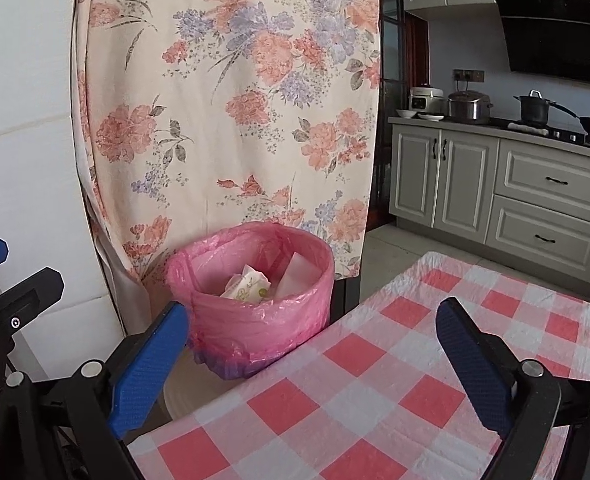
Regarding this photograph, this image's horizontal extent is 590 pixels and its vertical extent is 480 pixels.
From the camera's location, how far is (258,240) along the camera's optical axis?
546 millimetres

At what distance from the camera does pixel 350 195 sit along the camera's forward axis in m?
0.79

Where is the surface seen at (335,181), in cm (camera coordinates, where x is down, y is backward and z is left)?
(-14.2, -74.6, -9.7)

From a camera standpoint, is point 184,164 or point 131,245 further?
point 184,164

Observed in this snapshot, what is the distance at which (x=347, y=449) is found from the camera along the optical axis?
243 mm

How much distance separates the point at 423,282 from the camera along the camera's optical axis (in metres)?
0.48

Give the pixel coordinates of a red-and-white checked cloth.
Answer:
[412, 416]

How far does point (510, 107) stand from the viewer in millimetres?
1628

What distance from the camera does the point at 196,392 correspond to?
15.67 inches

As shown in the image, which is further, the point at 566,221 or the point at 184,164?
the point at 566,221

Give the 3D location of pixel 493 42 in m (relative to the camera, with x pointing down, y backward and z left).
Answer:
(-1.361, -1.537, -1.378)

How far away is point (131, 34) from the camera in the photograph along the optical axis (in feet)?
1.20

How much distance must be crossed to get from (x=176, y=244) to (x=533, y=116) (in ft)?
6.27

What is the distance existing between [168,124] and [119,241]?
0.22 m

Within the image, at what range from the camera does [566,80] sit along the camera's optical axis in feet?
3.98

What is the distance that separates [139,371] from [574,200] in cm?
180.5

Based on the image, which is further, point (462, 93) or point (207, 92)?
point (462, 93)

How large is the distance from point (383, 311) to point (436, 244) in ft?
5.59
